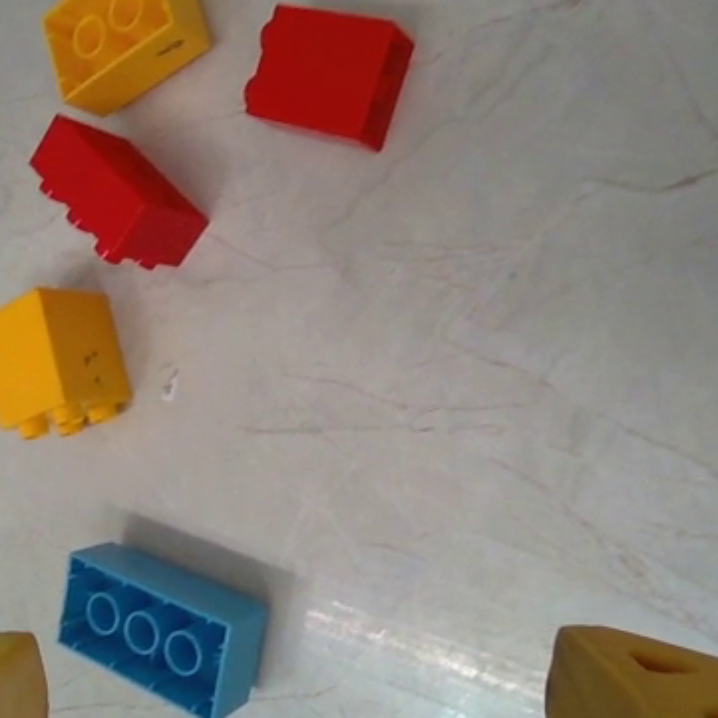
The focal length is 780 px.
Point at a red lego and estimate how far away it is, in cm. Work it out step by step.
Location: (333, 68)
Opposite edges: (262, 51), (398, 90)
Span in the image = √((398 - 262)² + (90 - 51)²) = 141 px
True span ≈ 4.0 cm
Distance = focal length · true span / span in the image = 780 · 4.0 / 141 = 22.1 cm
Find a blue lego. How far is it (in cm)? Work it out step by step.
Location: (156, 623)
Opposite edges: (67, 590), (255, 671)
Span in the image = √((255 - 67)² + (671 - 590)²) = 205 px
True span ≈ 6.7 cm
Distance = focal length · true span / span in the image = 780 · 6.7 / 205 = 25.5 cm
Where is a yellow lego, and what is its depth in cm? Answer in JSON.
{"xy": [48, 347], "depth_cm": 24.3}
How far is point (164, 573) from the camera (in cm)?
24.7
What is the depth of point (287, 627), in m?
0.236
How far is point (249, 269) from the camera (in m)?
0.242
